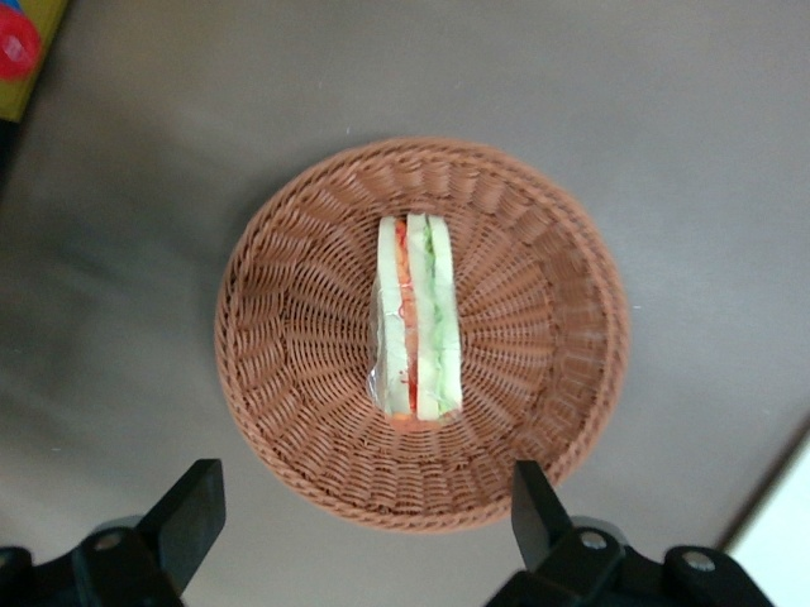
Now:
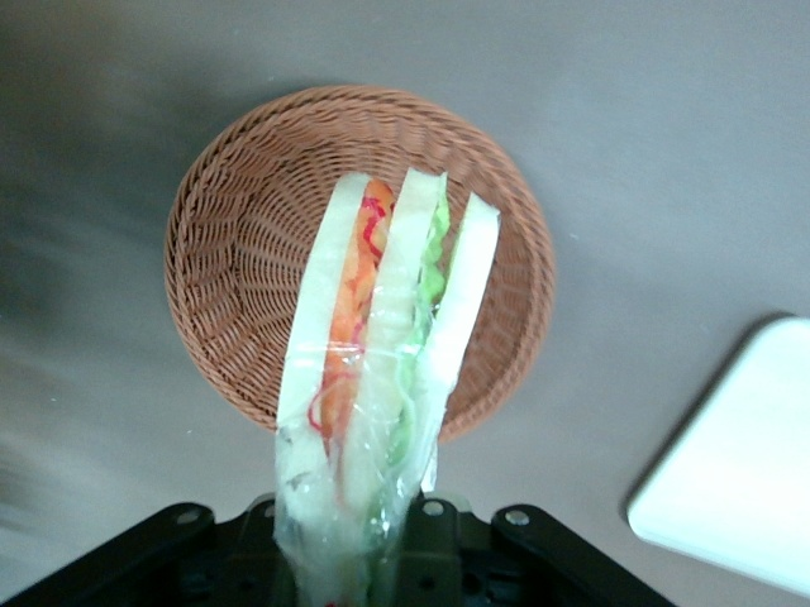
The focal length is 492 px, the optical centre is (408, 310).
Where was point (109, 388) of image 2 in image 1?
[122, 440]
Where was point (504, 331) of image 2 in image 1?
[566, 401]
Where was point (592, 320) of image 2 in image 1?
[652, 395]
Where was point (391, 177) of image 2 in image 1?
[461, 233]
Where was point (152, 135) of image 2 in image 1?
[219, 176]
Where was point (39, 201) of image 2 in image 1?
[89, 233]
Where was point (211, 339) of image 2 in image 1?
[253, 389]
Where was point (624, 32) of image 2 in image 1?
[693, 114]
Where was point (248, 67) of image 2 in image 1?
[328, 118]
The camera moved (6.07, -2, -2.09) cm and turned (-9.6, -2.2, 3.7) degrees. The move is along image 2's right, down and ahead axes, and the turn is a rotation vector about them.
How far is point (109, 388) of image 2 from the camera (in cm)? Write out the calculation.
Same point in image 1: (122, 440)
Lens distortion: small
Corrected for the turn = (122, 440) rotated by (9.6, 2.2, -3.7) degrees = (161, 370)
Disparity in x = 161 - 109 = 52 px
Pixels from centre = 161 - 408 = -247 px
Depth = (focal length * move right - pixels from centre * move ahead) / disparity = (492 * 6.07 - (-247) * (-2.09)) / 52 = (2986.44 - 516.23) / 52 = 2470.21 / 52 = 47.5 cm
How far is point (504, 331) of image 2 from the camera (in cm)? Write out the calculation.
Same point in image 1: (566, 401)
Lens distortion: small
Corrected for the turn = (566, 401) rotated by (9.6, 2.2, -3.7) degrees = (587, 307)
Disparity in x = 587 - 504 = 83 px
Pixels from centre = 587 - 408 = 179 px
Depth = (focal length * move right - pixels from centre * move ahead) / disparity = (492 * 6.07 - 179 * (-2.09)) / 83 = (2986.44 - (-374.11)) / 83 = 3360.55 / 83 = 40.5 cm
